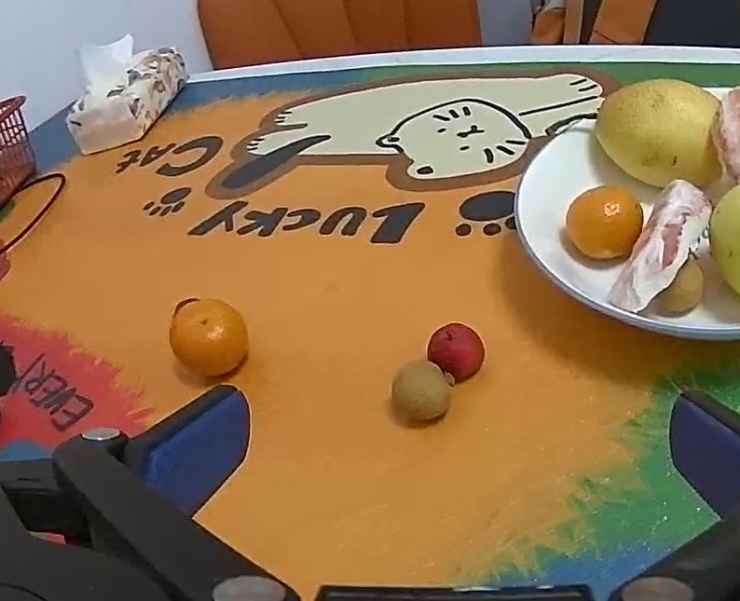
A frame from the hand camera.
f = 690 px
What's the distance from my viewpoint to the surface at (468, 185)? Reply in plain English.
44.7 centimetres from the camera.
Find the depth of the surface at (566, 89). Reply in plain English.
Depth: 50.9 centimetres.
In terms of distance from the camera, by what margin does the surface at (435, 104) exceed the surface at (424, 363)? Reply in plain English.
It's 23.4 centimetres farther away.
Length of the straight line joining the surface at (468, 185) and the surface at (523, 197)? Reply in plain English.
That's roughly 9.9 centimetres.
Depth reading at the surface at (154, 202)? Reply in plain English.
Depth: 57.1 centimetres.
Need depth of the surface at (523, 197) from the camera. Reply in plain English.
35.2 centimetres or so.
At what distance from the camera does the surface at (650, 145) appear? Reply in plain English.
Depth: 34.3 centimetres.
